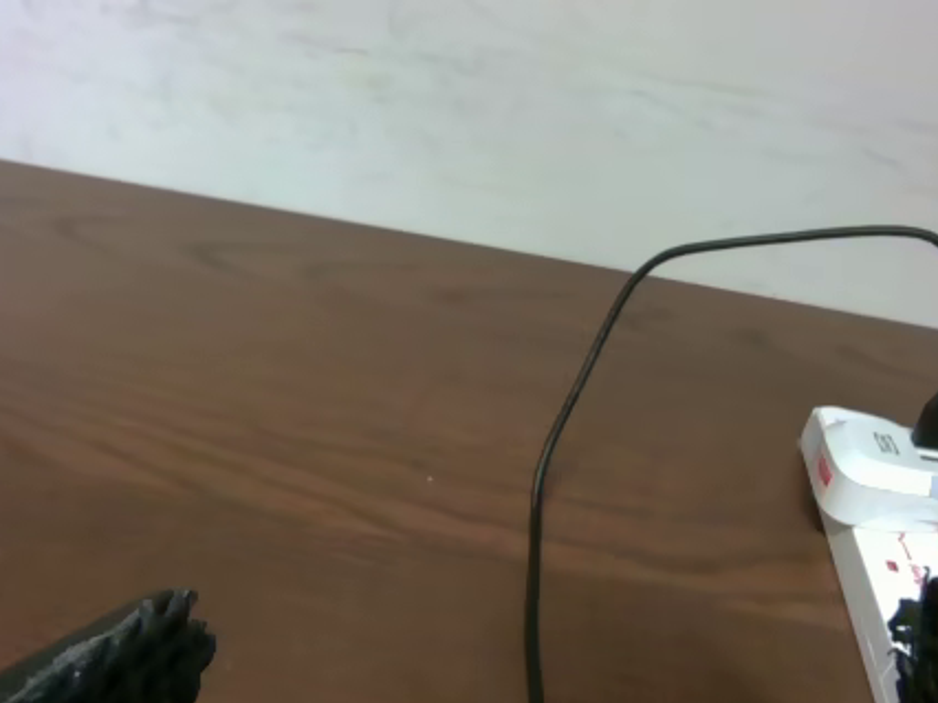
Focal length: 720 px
### Suppose you drive the end effector forward by 5.1 inches. Would you still come up short of the socket seen at [895, 560]?
Yep.

### Is the socket seen at [895, 560] located on the left relative to the gripper in this image?
Nope.

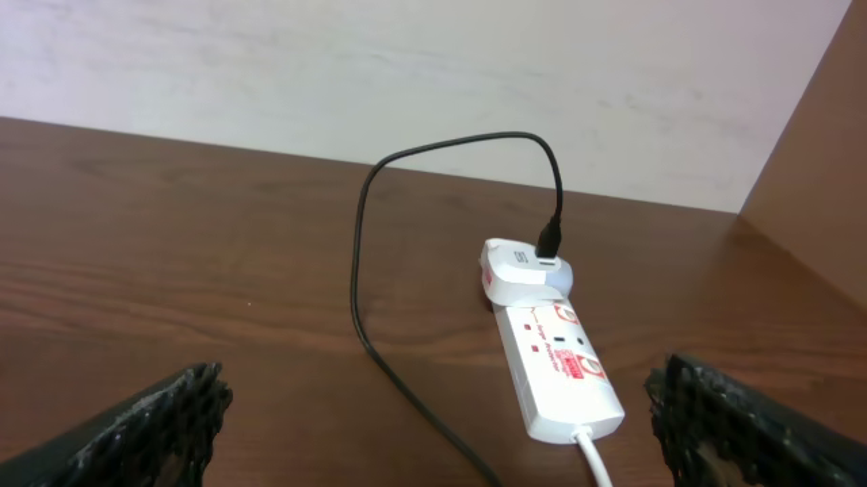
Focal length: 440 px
### Suppose you drive the end effector forward by 3 inches. Would you still come up short of the strip seen at [558, 365]?
Yep.

### Is the strip seen at [558, 365] located on the left relative to the gripper in this image?
Nope.

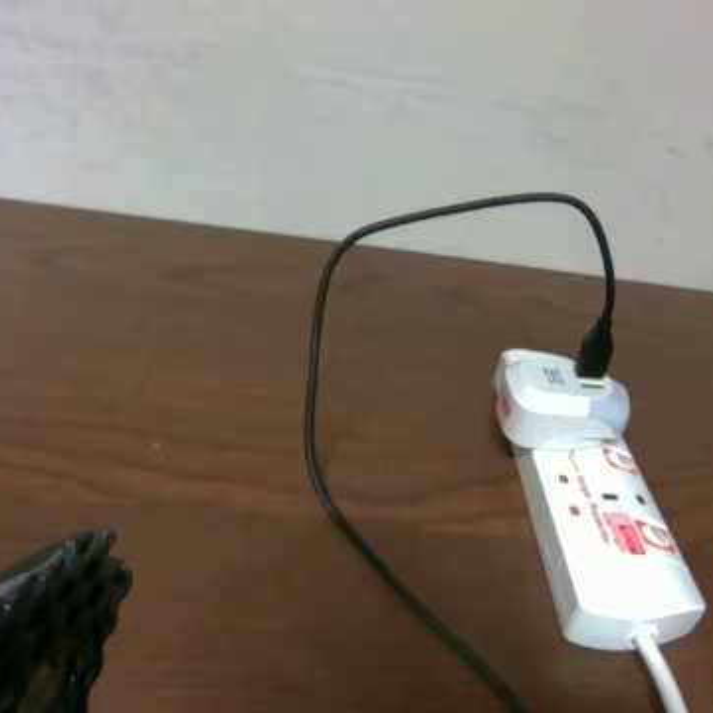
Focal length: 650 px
### Suppose you drive the end effector forward by 6 inches. Would you still come up short of the thin black charger seen at [311, 387]?
Yep.

### Is the thin black charger seen at [311, 387] located on the left relative to the gripper in this image?
Yep.

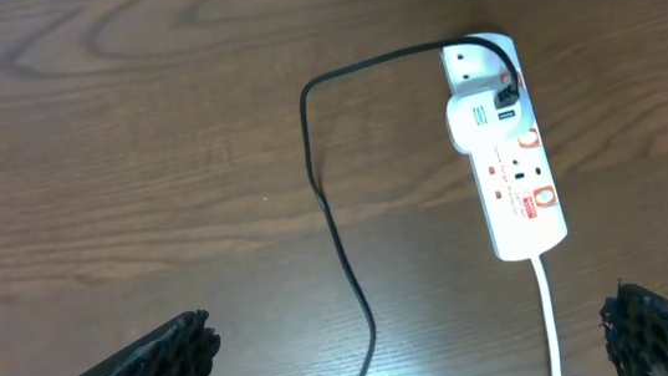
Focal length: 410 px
### Suppose you drive the end effector forward by 6 inches. Would you still come up short of the charger seen at [473, 121]?
Yep.

### Is the charger seen at [473, 121] located on the left relative to the gripper in this image?
Nope.

